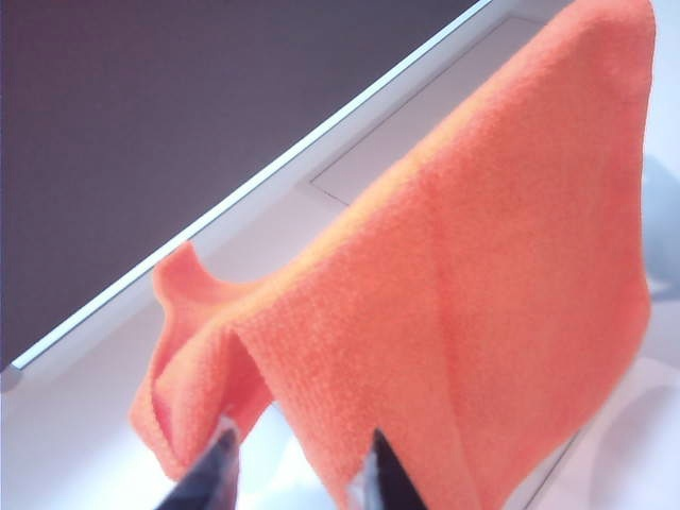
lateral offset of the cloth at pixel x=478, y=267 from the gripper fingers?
Right 6.1 cm.
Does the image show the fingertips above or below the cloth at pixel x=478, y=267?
Below.
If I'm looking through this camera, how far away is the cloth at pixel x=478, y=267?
Around 19.5 cm.
